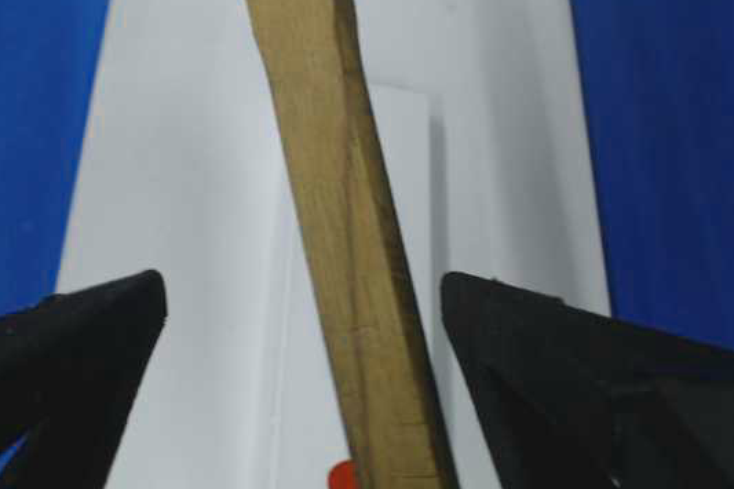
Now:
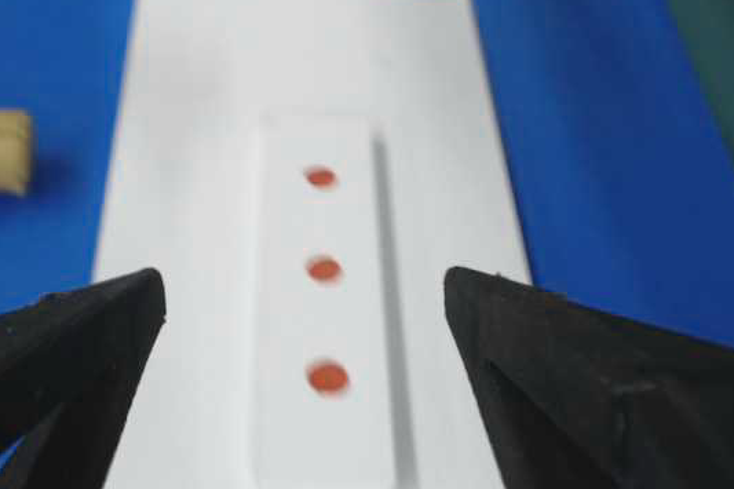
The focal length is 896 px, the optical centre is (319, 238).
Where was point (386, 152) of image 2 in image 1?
[444, 135]
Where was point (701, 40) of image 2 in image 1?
out of view
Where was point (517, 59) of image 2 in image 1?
[610, 11]
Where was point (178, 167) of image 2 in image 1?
[177, 142]
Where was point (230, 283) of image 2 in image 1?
[239, 315]
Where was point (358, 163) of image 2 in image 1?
[411, 156]
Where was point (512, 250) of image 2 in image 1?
[595, 284]
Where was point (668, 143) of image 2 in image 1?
out of view
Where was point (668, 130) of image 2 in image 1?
out of view
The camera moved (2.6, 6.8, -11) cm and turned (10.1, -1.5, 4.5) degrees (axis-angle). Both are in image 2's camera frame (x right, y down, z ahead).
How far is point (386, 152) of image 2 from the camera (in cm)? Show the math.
Same point in image 1: (444, 135)
Lens distortion: small
Without the rotation = (444, 135) rotated by (-10.1, 1.5, -4.5) degrees = (465, 283)
Disparity in y = 283 - 152 = 131 px
Pixels from centre = 283 - 238 = 45 px
Depth = (focal length * move down - pixels from centre * move ahead) / disparity = (896 * 6.8 - 45 * (-11)) / 131 = (6092.8 - (-495)) / 131 = 6587.8 / 131 = 50.3 cm
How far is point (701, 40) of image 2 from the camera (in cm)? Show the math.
Same point in image 1: out of view, so can't triangulate
Estimated depth ≈ 59.4 cm
